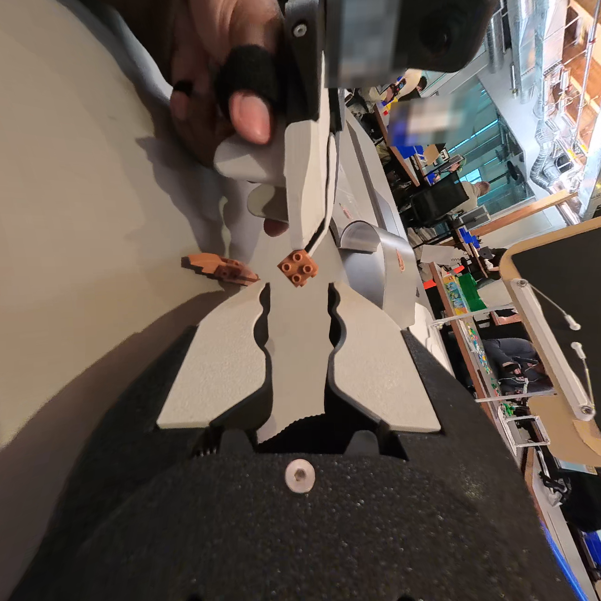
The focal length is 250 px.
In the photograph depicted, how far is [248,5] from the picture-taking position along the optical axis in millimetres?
124

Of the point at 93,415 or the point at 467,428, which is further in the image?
the point at 93,415

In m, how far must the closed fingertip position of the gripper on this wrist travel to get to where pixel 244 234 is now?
0.09

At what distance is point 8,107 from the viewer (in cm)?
11.5

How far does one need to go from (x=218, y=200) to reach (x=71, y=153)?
0.281 feet

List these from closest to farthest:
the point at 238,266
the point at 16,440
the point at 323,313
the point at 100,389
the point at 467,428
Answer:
the point at 467,428 → the point at 16,440 → the point at 100,389 → the point at 238,266 → the point at 323,313

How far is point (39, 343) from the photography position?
0.317 ft

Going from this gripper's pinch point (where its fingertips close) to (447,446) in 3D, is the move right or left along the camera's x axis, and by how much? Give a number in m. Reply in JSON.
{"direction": "right", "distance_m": 0.035}

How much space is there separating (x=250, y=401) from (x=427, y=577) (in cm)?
4.7

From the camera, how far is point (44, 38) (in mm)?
138

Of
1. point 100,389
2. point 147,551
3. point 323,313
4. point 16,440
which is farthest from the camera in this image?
point 323,313

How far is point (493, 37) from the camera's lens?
4.79m

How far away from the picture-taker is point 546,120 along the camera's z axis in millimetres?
4911

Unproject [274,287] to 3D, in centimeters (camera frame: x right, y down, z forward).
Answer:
(-2.1, -1.1, 20.7)

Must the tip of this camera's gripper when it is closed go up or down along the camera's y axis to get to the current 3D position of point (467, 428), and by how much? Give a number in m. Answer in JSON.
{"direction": "down", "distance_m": 0.041}

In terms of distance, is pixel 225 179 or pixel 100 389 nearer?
pixel 100 389

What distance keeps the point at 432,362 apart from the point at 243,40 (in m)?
0.17

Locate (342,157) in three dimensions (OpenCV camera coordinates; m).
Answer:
(0.080, -0.270, 0.476)

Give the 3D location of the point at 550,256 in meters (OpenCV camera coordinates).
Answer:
(0.407, -0.072, 0.411)

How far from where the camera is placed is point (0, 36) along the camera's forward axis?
12.3 cm

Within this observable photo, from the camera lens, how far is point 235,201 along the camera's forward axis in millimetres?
208

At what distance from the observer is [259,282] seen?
4.83 inches

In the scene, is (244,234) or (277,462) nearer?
(277,462)

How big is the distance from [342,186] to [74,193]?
1.173ft

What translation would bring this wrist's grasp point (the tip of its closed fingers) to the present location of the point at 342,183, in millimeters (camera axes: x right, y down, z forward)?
(69, -180, 263)

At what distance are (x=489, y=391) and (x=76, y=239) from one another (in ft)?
6.30

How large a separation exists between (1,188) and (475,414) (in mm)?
190
